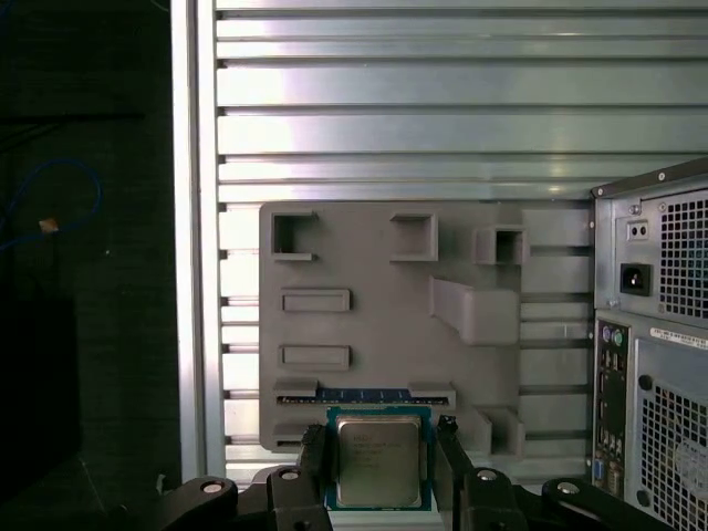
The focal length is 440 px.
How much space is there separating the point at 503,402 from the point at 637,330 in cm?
11.8

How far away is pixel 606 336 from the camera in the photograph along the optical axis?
0.349m

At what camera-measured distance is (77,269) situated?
4.012 ft

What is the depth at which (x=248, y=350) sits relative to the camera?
1.229 feet

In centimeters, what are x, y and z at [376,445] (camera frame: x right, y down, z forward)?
(0.8, 6.0, 15.2)

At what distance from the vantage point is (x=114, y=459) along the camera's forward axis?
124.2 cm

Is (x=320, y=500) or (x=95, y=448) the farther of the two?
(x=95, y=448)

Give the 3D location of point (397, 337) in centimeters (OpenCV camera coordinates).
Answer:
(3.8, 5.5, 36.7)

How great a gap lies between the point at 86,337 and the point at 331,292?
1153 mm

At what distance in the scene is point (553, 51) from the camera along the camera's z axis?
0.365 meters

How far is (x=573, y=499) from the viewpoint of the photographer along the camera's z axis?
0.332 feet

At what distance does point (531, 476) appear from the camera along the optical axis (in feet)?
1.245

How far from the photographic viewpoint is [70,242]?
1221 millimetres

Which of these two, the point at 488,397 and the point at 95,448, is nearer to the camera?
the point at 488,397

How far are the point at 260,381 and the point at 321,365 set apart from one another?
5.5 centimetres

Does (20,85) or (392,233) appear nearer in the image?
(392,233)

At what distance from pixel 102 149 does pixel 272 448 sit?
1.172 m
